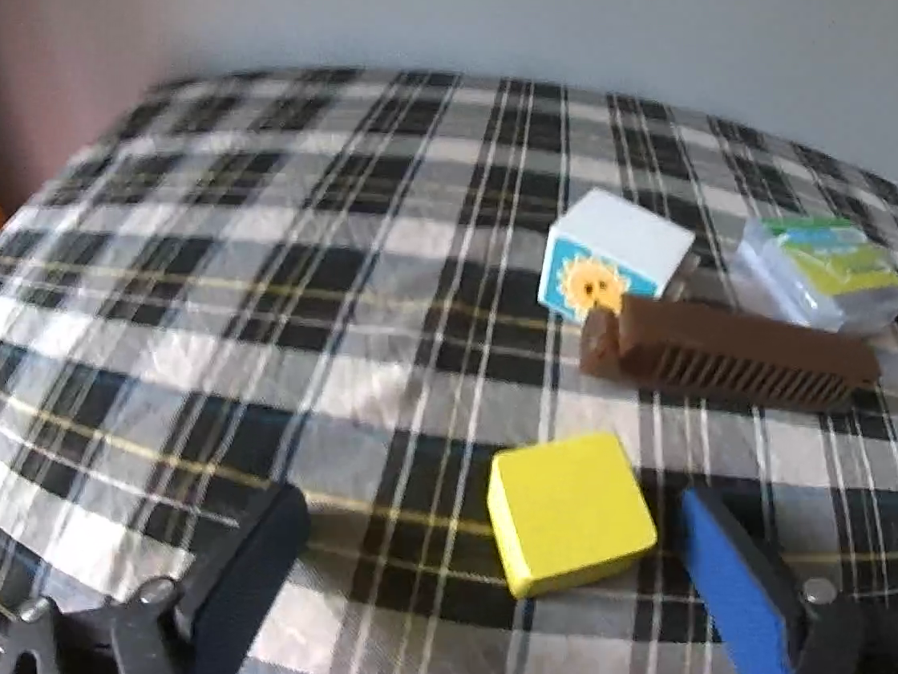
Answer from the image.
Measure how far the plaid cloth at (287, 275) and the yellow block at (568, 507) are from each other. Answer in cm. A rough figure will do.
Roughly 13 cm.
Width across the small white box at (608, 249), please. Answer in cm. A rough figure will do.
Roughly 4 cm.
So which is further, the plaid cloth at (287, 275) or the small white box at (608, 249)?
The plaid cloth.
